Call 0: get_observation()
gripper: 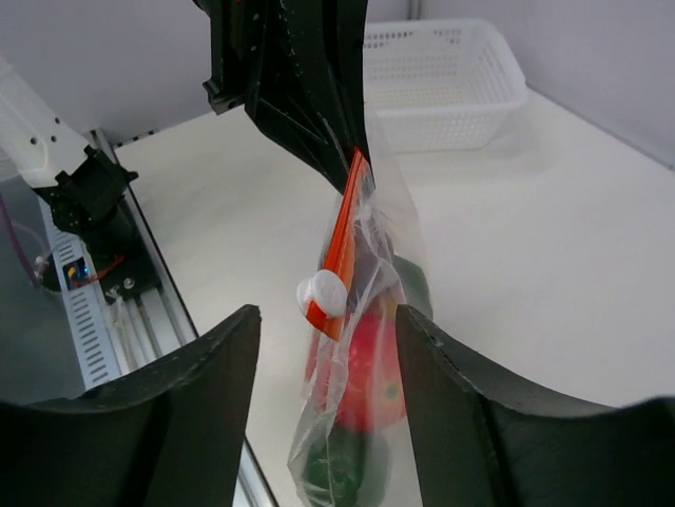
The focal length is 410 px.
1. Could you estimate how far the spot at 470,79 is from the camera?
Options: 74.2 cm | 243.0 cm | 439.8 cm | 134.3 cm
74.2 cm
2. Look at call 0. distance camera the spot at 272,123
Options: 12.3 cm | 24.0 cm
24.0 cm
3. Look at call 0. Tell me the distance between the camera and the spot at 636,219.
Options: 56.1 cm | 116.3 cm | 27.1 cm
56.1 cm
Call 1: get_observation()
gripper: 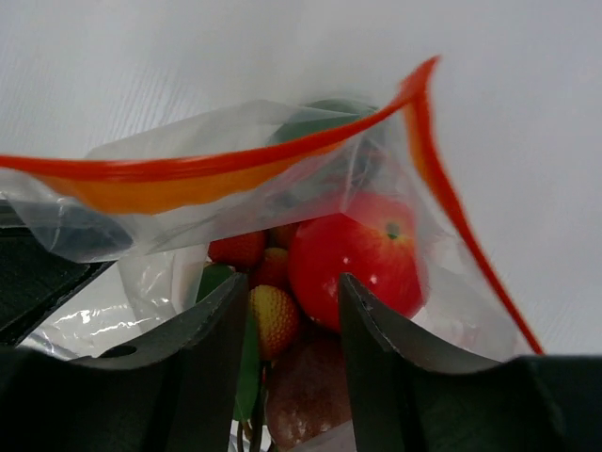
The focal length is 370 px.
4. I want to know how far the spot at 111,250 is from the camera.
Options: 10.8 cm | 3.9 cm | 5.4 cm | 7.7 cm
10.8 cm
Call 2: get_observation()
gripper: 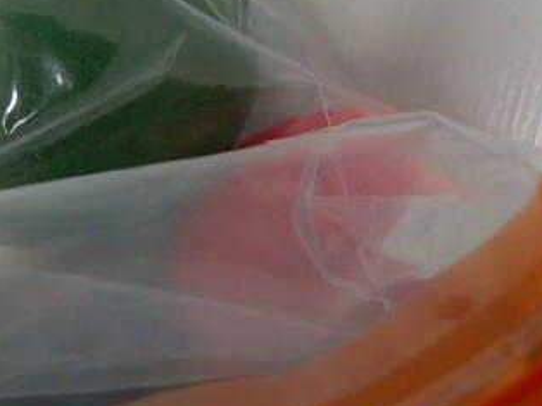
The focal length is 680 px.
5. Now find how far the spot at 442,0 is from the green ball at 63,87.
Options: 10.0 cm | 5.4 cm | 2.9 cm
10.0 cm
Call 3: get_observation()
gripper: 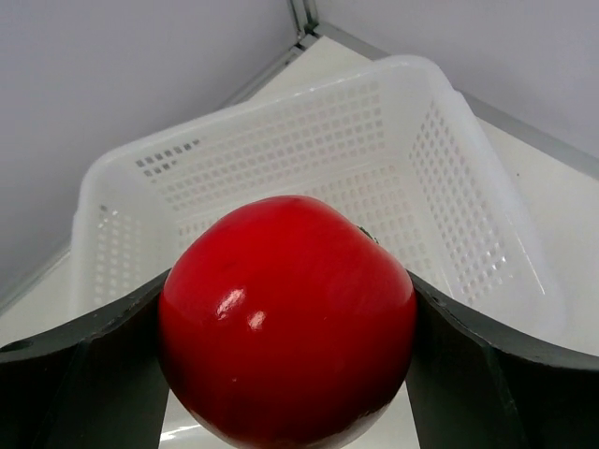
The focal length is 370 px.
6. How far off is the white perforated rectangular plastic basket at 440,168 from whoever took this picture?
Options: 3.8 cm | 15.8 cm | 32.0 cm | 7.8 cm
32.0 cm
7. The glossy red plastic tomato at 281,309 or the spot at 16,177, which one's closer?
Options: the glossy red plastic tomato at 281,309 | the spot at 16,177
the glossy red plastic tomato at 281,309
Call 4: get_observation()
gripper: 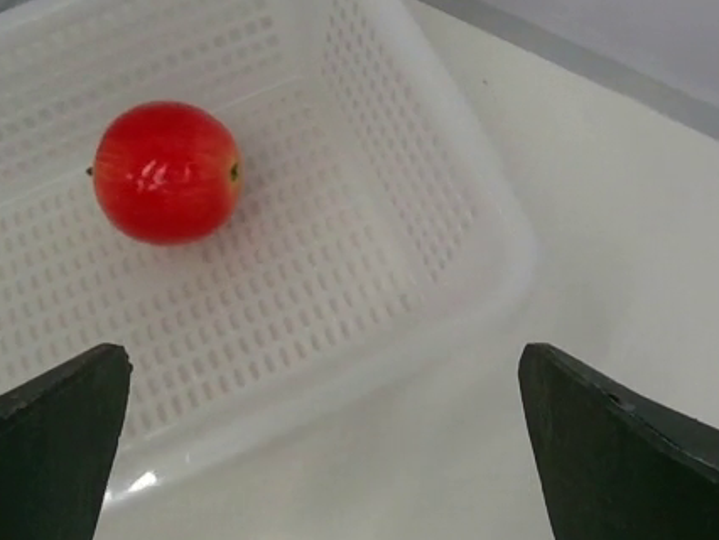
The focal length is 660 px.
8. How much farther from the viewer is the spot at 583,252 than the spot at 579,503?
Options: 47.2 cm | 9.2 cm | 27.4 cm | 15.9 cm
27.4 cm
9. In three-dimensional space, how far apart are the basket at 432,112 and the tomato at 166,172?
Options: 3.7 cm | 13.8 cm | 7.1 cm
13.8 cm
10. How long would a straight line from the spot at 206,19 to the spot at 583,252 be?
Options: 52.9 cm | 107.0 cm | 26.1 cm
26.1 cm
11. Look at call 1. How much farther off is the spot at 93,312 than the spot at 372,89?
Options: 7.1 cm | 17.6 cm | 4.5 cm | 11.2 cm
4.5 cm
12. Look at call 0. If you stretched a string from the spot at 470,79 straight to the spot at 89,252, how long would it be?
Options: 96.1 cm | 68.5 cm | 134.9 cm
68.5 cm
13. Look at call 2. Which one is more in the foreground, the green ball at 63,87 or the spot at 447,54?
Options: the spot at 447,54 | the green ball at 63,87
the green ball at 63,87
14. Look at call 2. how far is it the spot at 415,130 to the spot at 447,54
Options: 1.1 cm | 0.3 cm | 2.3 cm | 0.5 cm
2.3 cm
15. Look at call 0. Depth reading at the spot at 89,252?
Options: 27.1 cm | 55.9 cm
55.9 cm
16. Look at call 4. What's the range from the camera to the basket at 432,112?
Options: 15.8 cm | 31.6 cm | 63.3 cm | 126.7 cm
31.6 cm
